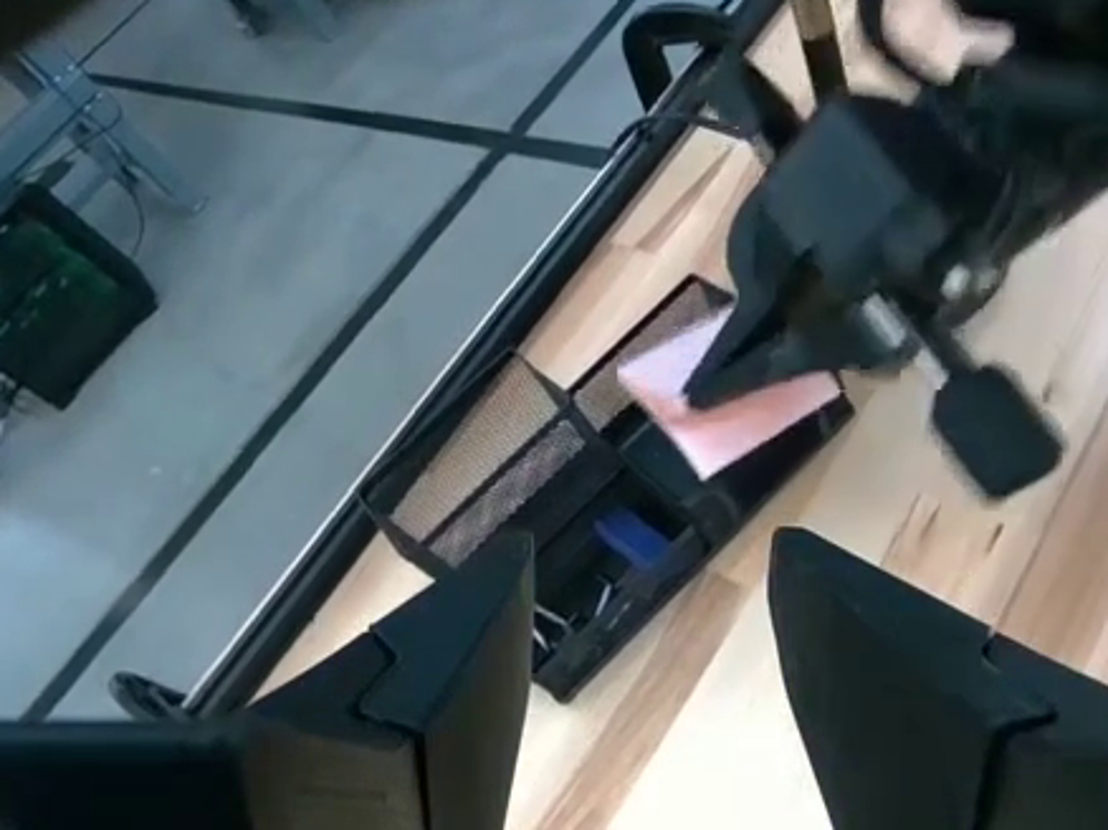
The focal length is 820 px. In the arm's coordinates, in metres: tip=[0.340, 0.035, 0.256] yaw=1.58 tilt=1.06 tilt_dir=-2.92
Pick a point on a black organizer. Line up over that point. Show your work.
Black organizer: pixel (590, 509)
Going straight down, the gripper lands: below the image
Error right in the image ≈ -0.095 m
Error up in the image ≈ 0.170 m
Image right, in the arm's axes = (cos(yaw), sin(yaw)) = (cos(1.58), sin(1.58)) = (-0.009, 1.000)
Image up, in the arm's axes = (-sin(yaw), cos(yaw)) = (-1.000, -0.009)
Move = error right · image right + error up · image up = -0.095 · (-0.009, 1.000) + 0.170 · (-1.000, -0.009) = (-0.169, -0.097) m
New position = tip + move = (0.340, 0.035) + (-0.169, -0.097) = (0.171, -0.062) m
Distance to move = √((-0.169)² + (-0.097)²) = 0.195 m
Lined up to begin with (within 0.02 m)? 0.195 ≥ 0.02, so no
